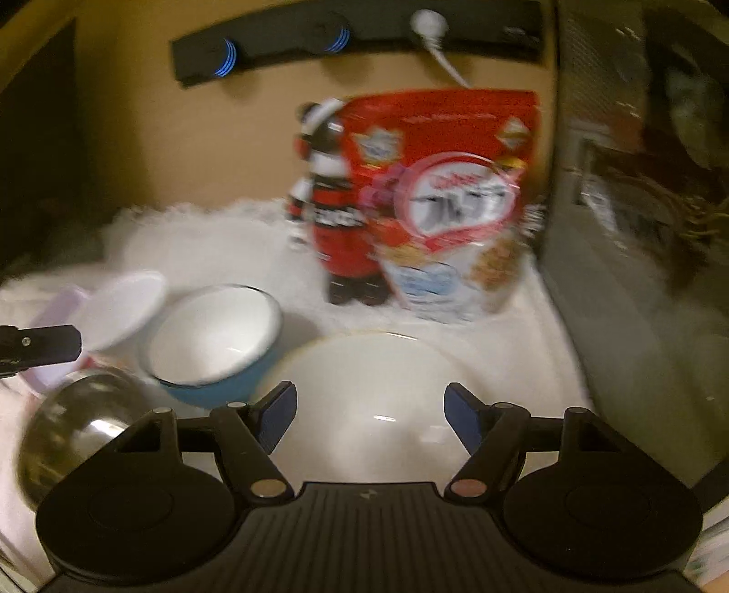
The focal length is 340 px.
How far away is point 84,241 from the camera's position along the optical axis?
391mm

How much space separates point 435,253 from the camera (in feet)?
1.074

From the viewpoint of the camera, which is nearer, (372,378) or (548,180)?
(372,378)

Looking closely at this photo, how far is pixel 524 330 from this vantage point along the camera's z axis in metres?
0.344

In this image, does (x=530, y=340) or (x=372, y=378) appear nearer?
(x=372, y=378)

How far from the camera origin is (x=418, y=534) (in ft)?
0.140

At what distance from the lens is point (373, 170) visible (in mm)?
299

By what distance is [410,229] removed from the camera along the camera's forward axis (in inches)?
12.63

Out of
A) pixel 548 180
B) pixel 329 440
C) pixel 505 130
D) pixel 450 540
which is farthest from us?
pixel 548 180

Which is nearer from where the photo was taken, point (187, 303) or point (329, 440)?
point (329, 440)

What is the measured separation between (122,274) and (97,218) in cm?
14.2

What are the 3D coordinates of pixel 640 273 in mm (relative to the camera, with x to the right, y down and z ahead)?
(213, -22, 198)

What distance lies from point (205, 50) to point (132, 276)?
0.323 m

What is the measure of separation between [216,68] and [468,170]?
13.44 inches

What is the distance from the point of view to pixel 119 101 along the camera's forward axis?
15.03 inches

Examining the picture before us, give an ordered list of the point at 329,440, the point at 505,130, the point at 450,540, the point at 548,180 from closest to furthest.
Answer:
1. the point at 450,540
2. the point at 329,440
3. the point at 505,130
4. the point at 548,180

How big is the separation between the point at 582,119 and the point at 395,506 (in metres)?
0.385

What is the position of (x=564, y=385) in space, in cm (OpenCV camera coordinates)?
(17.9, 7.5, 26.2)

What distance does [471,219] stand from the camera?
12.94 inches

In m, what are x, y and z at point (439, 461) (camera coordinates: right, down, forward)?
(0.059, 0.127, 0.245)

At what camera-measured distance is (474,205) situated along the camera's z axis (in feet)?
1.079

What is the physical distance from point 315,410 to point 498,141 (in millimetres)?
314

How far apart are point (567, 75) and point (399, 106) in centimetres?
19.1
